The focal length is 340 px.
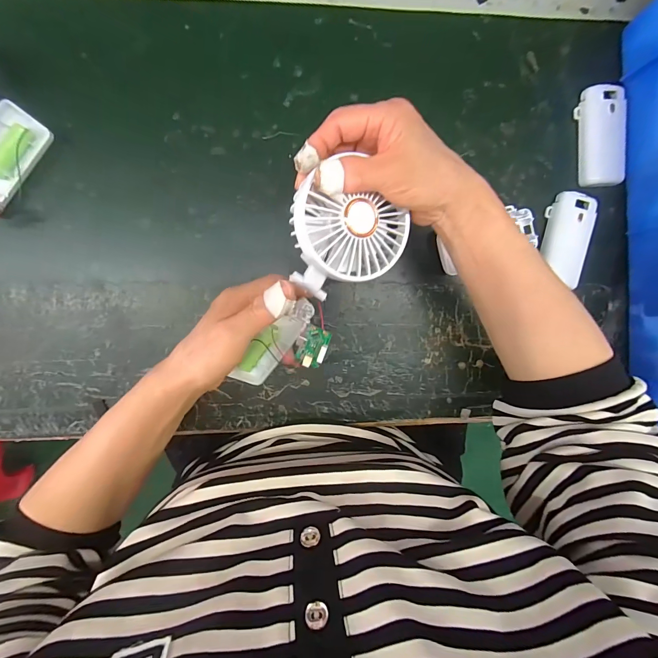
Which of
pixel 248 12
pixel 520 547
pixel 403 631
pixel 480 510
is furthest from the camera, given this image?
pixel 248 12

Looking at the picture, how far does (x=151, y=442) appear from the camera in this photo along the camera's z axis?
0.883 ft

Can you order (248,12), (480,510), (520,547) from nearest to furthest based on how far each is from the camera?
1. (520,547)
2. (480,510)
3. (248,12)

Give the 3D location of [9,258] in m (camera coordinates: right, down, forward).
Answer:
(-0.285, -0.063, 0.307)

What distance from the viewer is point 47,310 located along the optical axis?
31.6 centimetres

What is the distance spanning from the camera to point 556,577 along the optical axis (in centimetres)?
17.9

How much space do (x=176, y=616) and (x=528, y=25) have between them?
54.4 cm

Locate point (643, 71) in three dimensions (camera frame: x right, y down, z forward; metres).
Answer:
(0.290, -0.238, 0.318)

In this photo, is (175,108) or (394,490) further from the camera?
(175,108)

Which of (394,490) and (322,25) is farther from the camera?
(322,25)

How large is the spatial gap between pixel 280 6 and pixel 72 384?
15.66 inches

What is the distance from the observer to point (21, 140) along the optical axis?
0.294 meters

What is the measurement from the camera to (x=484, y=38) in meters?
0.332

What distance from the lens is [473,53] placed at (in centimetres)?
33.3

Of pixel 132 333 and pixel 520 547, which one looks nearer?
pixel 520 547

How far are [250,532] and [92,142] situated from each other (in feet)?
1.137

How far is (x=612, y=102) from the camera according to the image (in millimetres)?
335

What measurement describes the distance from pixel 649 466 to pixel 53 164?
20.22 inches

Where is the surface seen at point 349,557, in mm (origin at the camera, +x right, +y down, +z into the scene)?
(12, 129, 194)

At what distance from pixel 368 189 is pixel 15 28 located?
35.1cm

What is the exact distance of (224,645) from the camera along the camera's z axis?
0.540 feet

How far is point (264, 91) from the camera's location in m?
0.318

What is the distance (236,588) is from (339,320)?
222 mm
